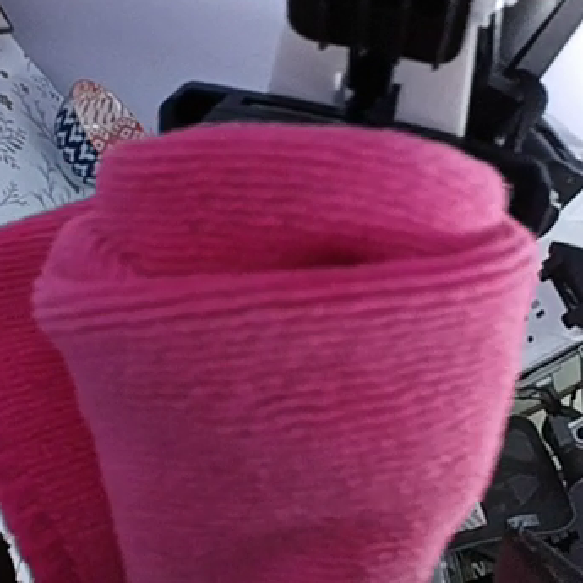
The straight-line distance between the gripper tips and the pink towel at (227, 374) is 2.5 inches.
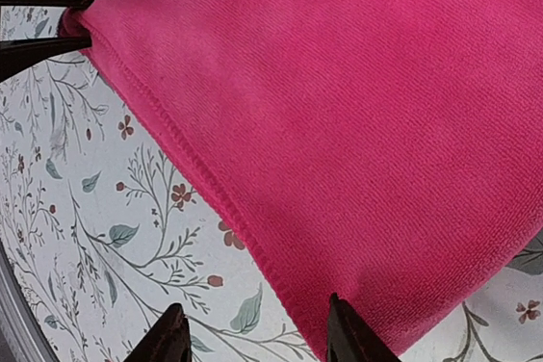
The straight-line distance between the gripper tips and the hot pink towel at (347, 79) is 3.3 inches.
